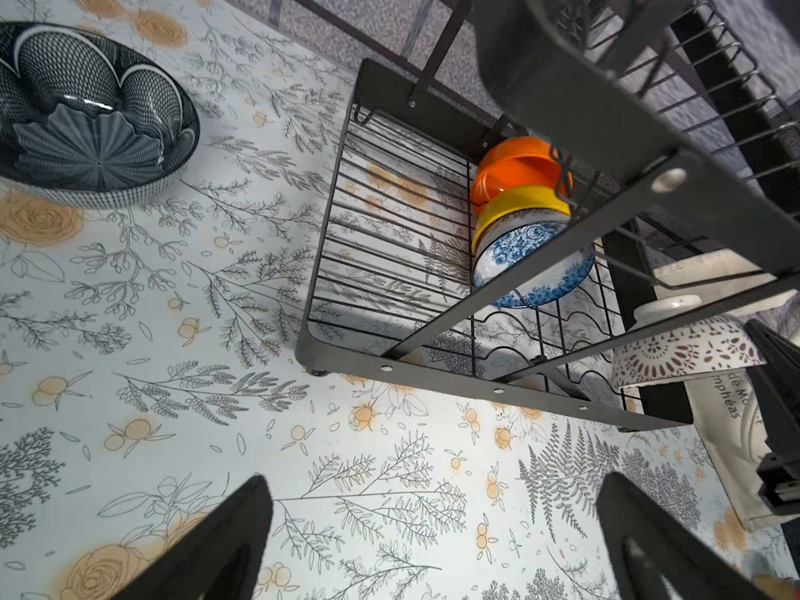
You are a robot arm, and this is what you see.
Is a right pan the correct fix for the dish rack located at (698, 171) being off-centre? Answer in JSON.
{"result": "yes"}
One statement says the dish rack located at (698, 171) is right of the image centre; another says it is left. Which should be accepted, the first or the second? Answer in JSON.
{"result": "the first"}
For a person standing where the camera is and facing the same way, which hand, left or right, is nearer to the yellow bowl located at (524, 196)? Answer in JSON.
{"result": "right"}
